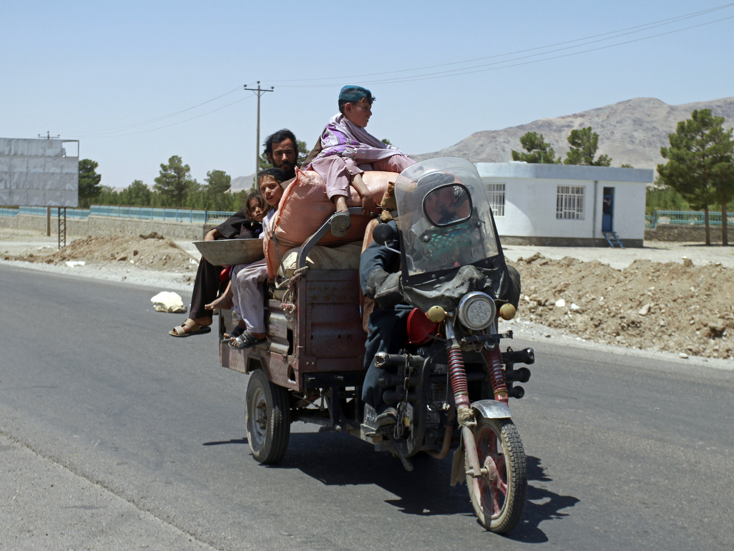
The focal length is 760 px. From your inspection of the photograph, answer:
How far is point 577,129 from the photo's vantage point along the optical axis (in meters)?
62.8

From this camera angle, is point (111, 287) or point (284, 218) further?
point (111, 287)

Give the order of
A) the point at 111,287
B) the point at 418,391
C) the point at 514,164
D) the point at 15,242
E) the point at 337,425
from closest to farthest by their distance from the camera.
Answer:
the point at 418,391
the point at 337,425
the point at 111,287
the point at 514,164
the point at 15,242

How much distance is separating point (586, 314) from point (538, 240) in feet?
74.2

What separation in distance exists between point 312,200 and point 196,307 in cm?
186

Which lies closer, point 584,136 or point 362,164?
point 362,164

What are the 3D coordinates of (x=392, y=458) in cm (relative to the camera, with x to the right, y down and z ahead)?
(18, 130, 543)

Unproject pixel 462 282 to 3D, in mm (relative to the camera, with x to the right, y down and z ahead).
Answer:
(488, 38, 3883)

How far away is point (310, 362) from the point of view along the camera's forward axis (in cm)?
458

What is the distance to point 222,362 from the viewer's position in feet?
19.5

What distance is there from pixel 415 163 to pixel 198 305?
260cm

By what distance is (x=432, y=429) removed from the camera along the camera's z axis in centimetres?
405

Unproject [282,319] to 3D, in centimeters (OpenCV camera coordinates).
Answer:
(-54, 29, 490)

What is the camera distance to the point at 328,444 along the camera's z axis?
580cm

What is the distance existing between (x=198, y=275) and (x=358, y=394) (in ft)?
6.77

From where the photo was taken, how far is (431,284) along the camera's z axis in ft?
13.2

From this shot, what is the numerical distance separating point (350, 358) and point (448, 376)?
2.83ft

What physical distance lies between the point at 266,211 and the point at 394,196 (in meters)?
1.53

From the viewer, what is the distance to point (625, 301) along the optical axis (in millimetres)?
12901

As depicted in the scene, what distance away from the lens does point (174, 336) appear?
891 cm

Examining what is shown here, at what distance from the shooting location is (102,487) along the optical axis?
4628 millimetres

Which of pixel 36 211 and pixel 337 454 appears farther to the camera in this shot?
pixel 36 211

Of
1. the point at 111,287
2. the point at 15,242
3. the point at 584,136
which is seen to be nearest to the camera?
the point at 111,287
